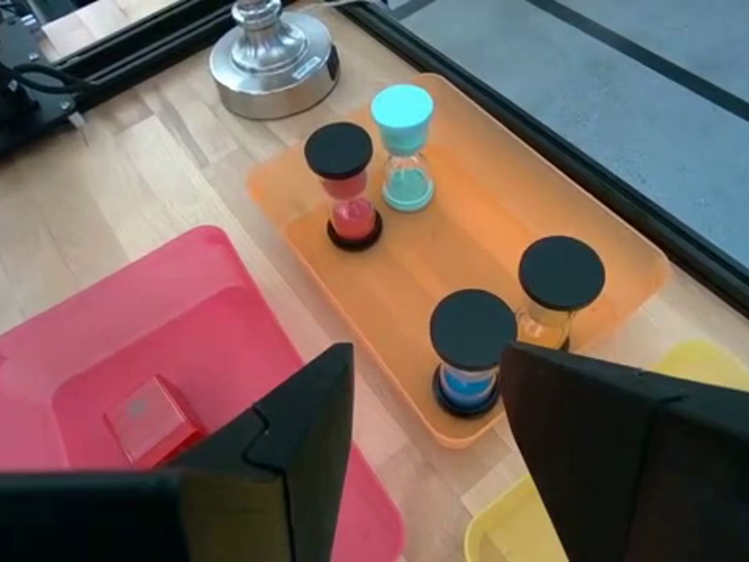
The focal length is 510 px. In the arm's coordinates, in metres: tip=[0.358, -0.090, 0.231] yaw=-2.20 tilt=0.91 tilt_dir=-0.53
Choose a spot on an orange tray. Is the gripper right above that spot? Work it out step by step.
Orange tray: pixel (623, 248)
Spot straight below the gripper: (450, 511)
Error right in the image ≈ 0.143 m
Error up in the image ≈ 0.184 m
Image right, in the arm's axes = (cos(yaw), sin(yaw)) = (cos(-2.20), sin(-2.20)) = (-0.589, -0.808)
Image up, in the arm's axes = (-sin(yaw), cos(yaw)) = (0.808, -0.589)
Move = error right × image right + error up × image up = 0.143 × (-0.589, -0.808) + 0.184 × (0.808, -0.589) = (0.064, -0.224) m
Target = tip + move = (0.358, -0.090) + (0.064, -0.224) = (0.422, -0.314) m
Distance to move = √(0.064² + (-0.224)²) = 0.233 m
Lined up (within 0.02 m)? 0.233 ≥ 0.02, so no
